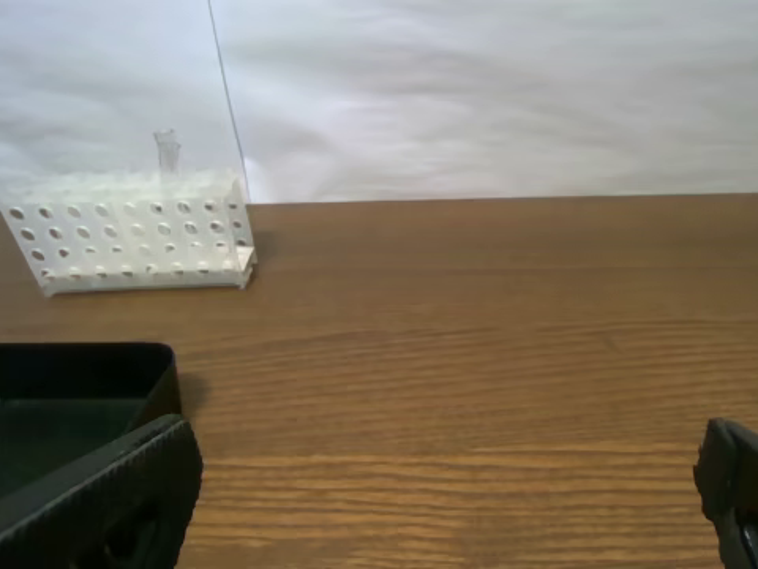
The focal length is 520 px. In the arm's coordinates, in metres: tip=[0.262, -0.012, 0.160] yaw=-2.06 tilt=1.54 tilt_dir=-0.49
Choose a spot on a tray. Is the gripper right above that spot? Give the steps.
Tray: pixel (52, 394)
Spot straight below the gripper: below the image
Offset right in the image ≈ -0.272 m
Offset up in the image ≈ 0.187 m
Image right, in the arm's axes = (cos(yaw), sin(yaw)) = (cos(-2.06), sin(-2.06)) = (-0.470, -0.883)
Image up, in the arm's axes = (-sin(yaw), cos(yaw)) = (0.883, -0.470)
Move = offset right * image right + offset up * image up = -0.272 * (-0.470, -0.883) + 0.187 * (0.883, -0.470) = (0.293, 0.152) m
New position = tip + move = (0.262, -0.012) + (0.293, 0.152) = (0.555, 0.140) m
Length of the move = sqrt(0.293^2 + 0.152^2) = 0.330 m
Lined up (within 0.02 m)? 0.330 >= 0.02, so no
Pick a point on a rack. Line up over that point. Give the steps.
Rack: pixel (131, 237)
Spot straight below the gripper: below the image
Offset right in the image ≈ -0.282 m
Offset up in the image ≈ 0.331 m
Image right, in the arm's axes = (cos(yaw), sin(yaw)) = (cos(-2.06), sin(-2.06)) = (-0.470, -0.883)
Image up, in the arm's axes = (-sin(yaw), cos(yaw)) = (0.883, -0.470)
Move = offset right * image right + offset up * image up = -0.282 * (-0.470, -0.883) + 0.331 * (0.883, -0.470) = (0.425, 0.093) m
New position = tip + move = (0.262, -0.012) + (0.425, 0.093) = (0.687, 0.081) m
Length of the move = sqrt(0.425^2 + 0.093^2) = 0.435 m
Already lined up (within 0.02 m)? 0.435 >= 0.02, so no
